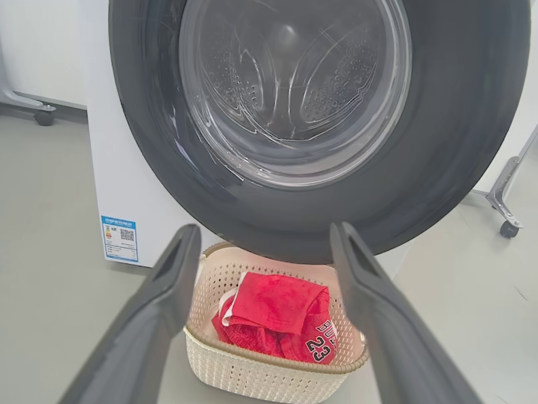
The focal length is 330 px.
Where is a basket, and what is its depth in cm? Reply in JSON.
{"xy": [257, 375], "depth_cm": 43.3}
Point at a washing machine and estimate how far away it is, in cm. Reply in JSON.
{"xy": [306, 60], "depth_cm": 47.0}
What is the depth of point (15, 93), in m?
1.09
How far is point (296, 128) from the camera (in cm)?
50.6
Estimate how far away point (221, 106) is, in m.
0.48
